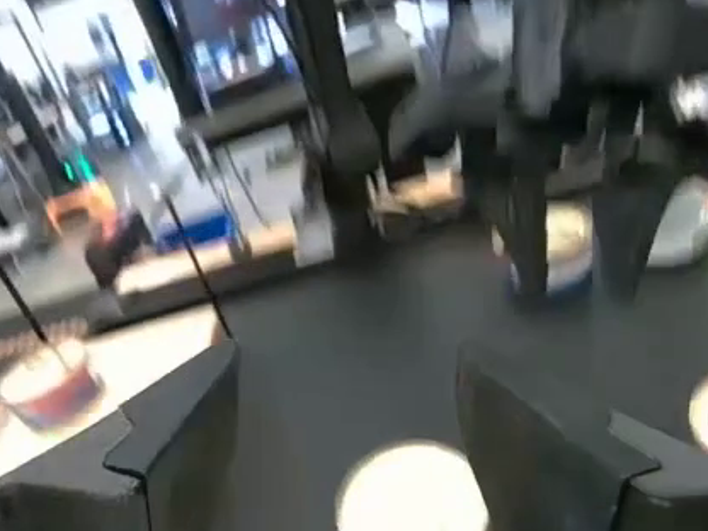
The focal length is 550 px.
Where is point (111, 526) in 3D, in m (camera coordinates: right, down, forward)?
(-0.022, 0.024, 0.048)

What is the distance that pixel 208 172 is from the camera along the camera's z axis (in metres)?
1.105

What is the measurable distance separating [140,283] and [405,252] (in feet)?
1.291

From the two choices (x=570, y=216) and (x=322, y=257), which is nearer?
(x=570, y=216)

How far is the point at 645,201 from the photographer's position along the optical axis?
0.302 m

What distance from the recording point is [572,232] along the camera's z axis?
52.4 centimetres

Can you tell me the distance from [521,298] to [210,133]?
69.8cm

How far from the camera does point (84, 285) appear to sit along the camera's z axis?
3.113 m

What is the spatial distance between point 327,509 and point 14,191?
4.256m

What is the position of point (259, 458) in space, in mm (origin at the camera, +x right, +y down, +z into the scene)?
(-77, 157, 438)

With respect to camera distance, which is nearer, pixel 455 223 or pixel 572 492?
pixel 572 492

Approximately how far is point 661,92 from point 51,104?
4.835m

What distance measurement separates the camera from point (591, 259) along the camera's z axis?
54.6 centimetres

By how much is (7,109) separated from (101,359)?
12.801 ft

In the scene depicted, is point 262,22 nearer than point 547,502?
No

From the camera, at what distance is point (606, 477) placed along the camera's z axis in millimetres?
64

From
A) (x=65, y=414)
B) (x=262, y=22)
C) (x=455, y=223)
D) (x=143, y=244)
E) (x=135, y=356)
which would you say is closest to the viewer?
(x=65, y=414)

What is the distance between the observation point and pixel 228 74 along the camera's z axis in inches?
39.75

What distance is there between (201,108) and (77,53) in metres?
3.917

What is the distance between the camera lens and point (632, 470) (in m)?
0.062

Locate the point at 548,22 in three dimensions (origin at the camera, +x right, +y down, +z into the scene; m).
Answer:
(0.097, -0.122, 0.289)

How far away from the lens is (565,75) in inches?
11.45

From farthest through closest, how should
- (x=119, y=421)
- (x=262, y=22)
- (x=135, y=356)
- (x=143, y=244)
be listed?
(x=143, y=244), (x=262, y=22), (x=135, y=356), (x=119, y=421)
